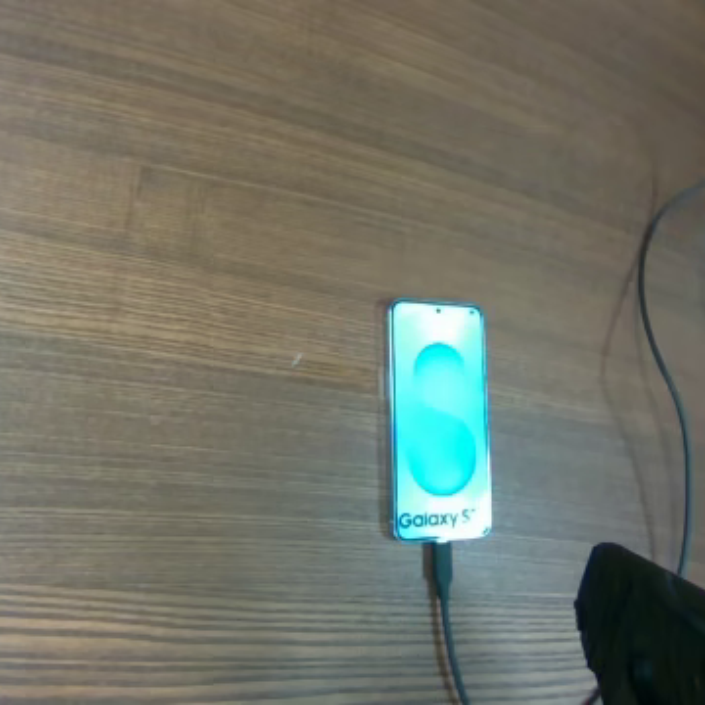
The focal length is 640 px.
How far off are the gripper fingertips from the phone?
Roughly 31.5cm
